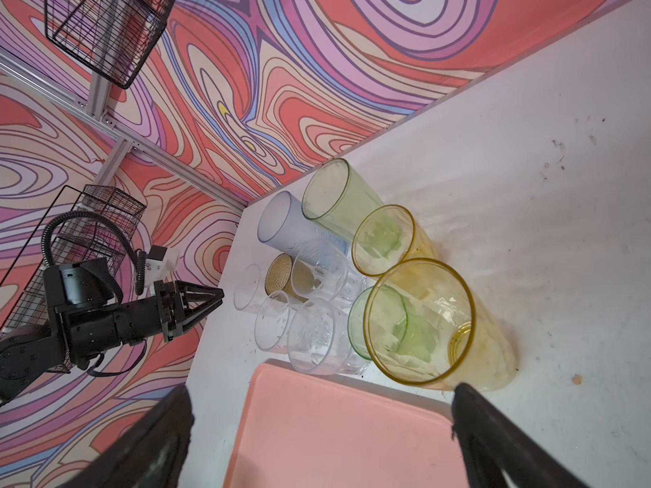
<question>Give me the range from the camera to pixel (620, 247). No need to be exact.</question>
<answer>Its depth is about 24 centimetres.</answer>
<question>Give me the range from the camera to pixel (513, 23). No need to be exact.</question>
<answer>Its depth is about 38 centimetres.</answer>
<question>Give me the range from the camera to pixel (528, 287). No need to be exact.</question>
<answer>Its depth is about 27 centimetres.</answer>
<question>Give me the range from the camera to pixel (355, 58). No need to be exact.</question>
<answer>Its depth is about 47 centimetres.</answer>
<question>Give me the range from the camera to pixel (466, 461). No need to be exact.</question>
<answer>Its depth is about 9 centimetres.</answer>
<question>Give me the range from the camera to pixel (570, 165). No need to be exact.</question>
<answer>Its depth is about 29 centimetres.</answer>
